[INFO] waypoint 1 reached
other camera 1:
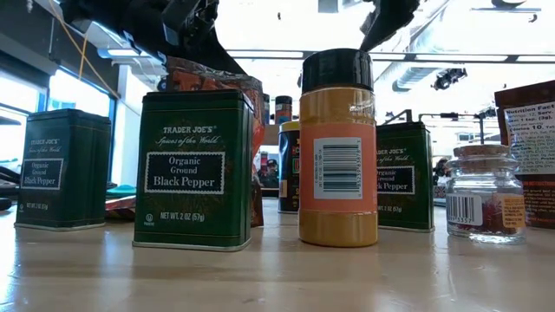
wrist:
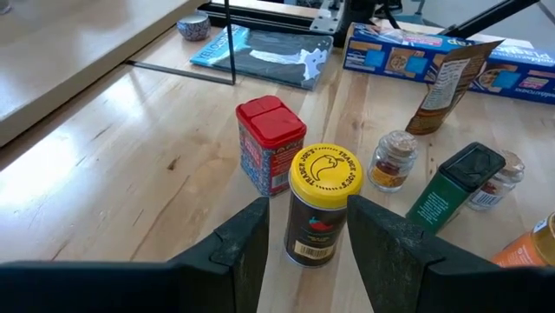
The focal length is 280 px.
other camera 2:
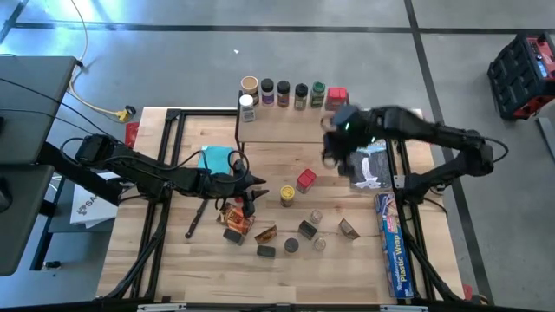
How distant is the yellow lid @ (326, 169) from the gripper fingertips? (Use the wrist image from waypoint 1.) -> approximately 7.9 cm
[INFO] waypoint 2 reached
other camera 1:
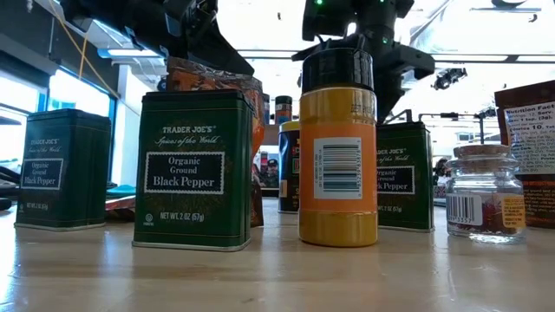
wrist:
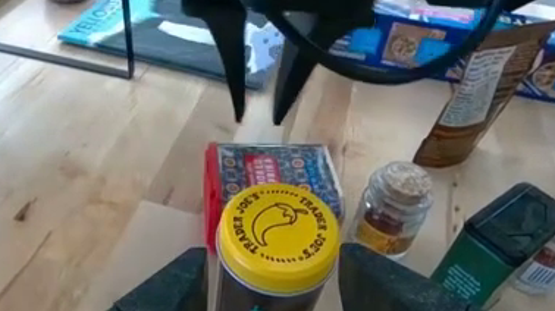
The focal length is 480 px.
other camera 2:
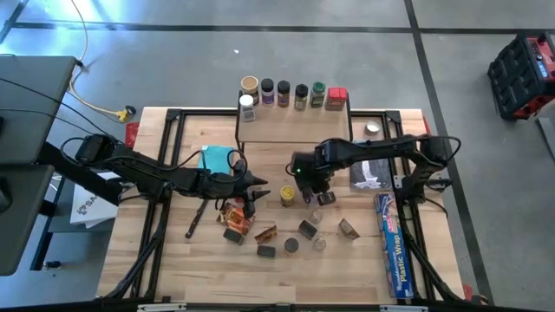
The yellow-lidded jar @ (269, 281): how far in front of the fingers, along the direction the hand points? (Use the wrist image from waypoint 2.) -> approximately 5.8 cm
